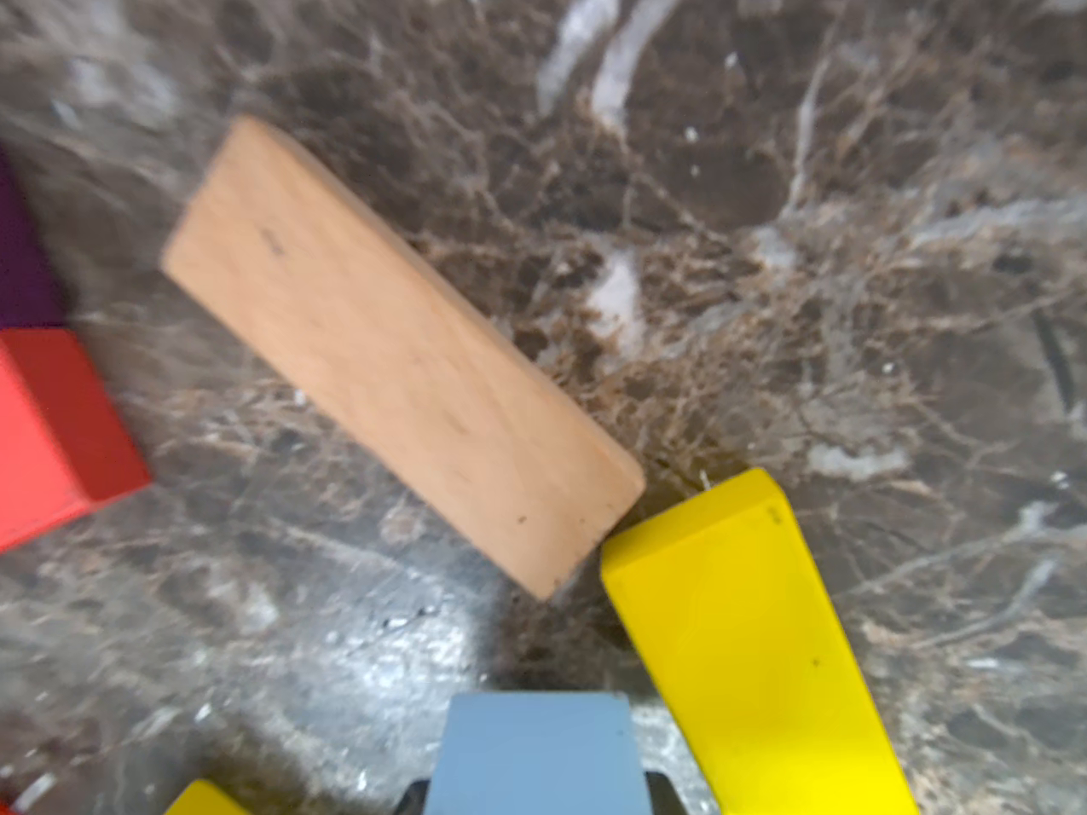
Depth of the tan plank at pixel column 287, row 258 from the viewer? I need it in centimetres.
8
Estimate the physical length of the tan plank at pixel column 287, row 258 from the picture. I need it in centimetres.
7
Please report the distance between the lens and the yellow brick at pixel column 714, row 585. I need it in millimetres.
88
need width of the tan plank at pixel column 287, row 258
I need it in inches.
1
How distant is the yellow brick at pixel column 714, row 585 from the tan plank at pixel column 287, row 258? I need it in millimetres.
78
